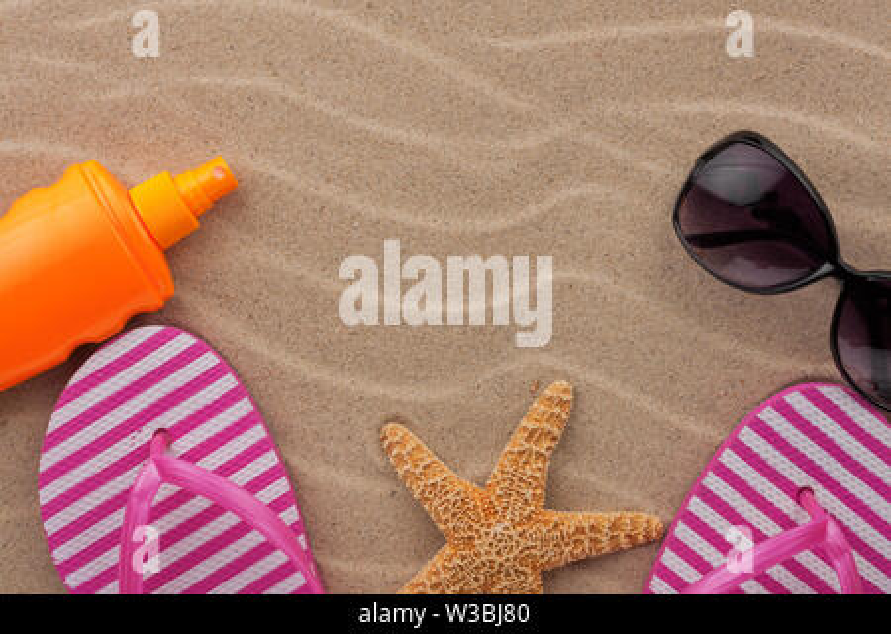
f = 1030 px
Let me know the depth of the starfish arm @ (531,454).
39.7cm
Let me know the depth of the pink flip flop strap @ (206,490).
37.9cm
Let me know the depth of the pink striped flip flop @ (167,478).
38.0cm
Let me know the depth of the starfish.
39.3cm
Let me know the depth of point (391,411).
40.8cm
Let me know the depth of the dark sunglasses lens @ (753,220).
37.8cm
